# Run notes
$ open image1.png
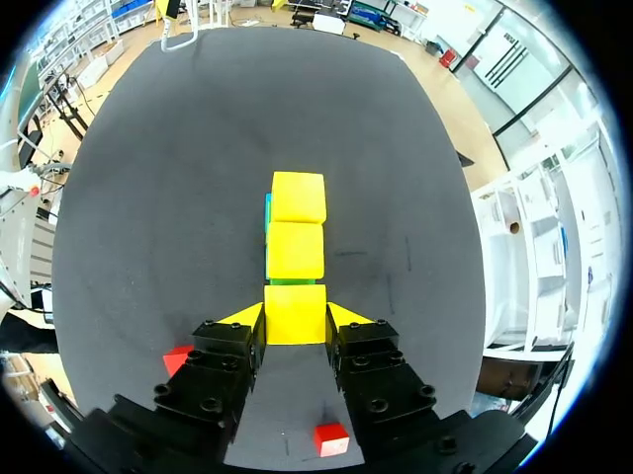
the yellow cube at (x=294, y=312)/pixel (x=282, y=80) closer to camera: the yellow cube at (x=294, y=312)
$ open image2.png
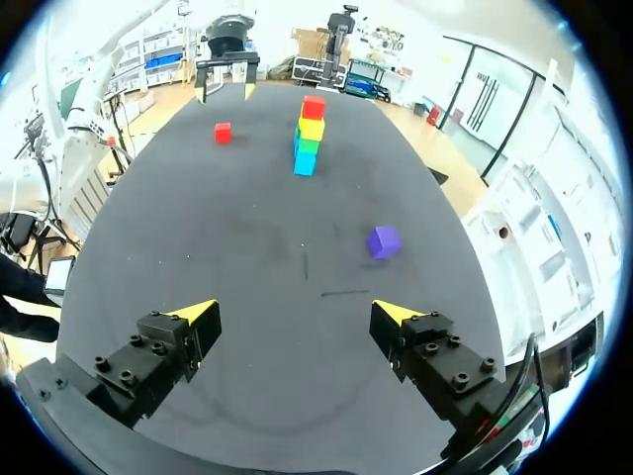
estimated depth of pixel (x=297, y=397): 14.6 centimetres
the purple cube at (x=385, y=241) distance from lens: 24.2 centimetres
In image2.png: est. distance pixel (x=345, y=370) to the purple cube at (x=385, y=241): 15.6 centimetres
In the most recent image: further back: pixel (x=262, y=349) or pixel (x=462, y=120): pixel (x=462, y=120)
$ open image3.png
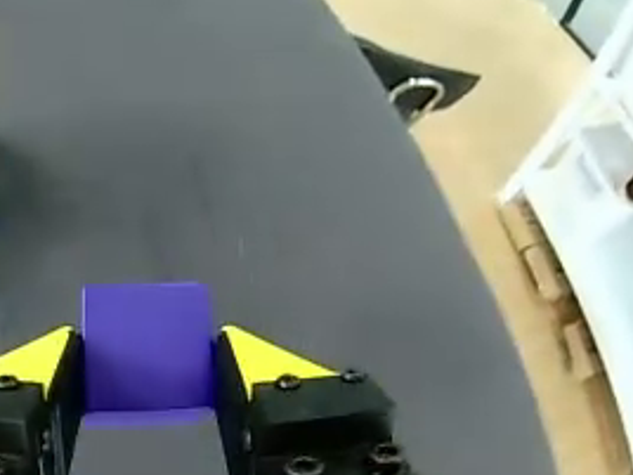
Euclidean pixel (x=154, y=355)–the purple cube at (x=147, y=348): 0.2 centimetres
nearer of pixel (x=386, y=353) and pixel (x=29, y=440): pixel (x=29, y=440)
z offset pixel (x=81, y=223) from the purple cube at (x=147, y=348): 14.6 centimetres
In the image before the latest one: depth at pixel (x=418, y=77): 308.2 centimetres
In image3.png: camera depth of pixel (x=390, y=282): 30.5 centimetres
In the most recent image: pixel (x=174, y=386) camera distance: 10.7 centimetres
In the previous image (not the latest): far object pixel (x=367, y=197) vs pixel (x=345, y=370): pixel (x=367, y=197)
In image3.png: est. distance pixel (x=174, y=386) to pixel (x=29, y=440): 4.4 centimetres
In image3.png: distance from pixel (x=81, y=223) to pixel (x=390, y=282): 18.5 centimetres
